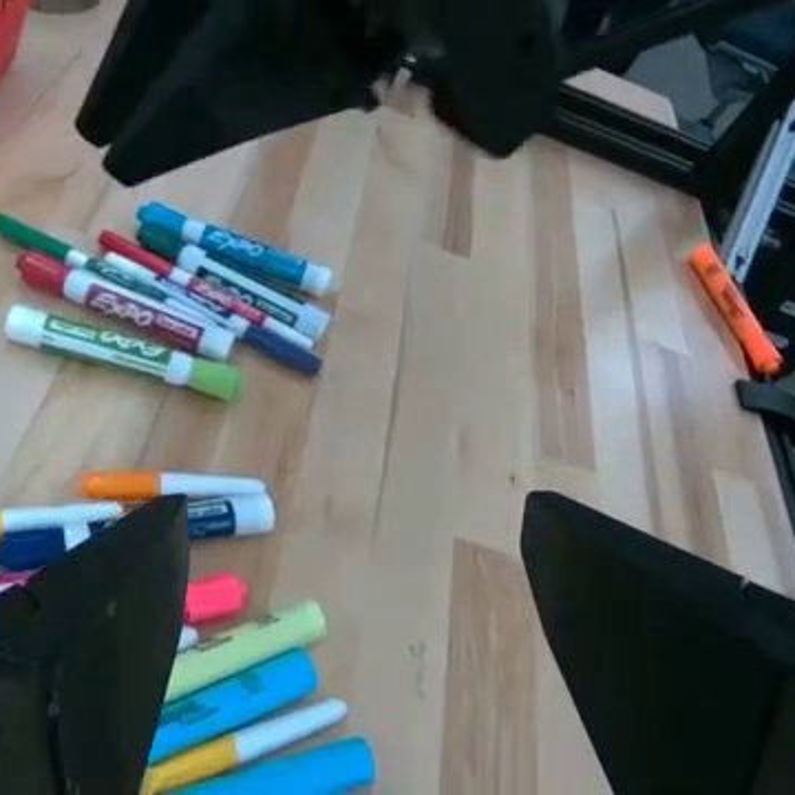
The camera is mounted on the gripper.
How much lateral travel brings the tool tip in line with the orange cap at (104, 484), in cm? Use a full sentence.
The lateral move that lines the hand up with the orange cap at (104, 484) is 9.8 cm to the left.
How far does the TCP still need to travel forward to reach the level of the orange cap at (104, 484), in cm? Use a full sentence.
The orange cap at (104, 484) lies ahead of the gripper tips, along the gripper axis, by 19.3 cm.
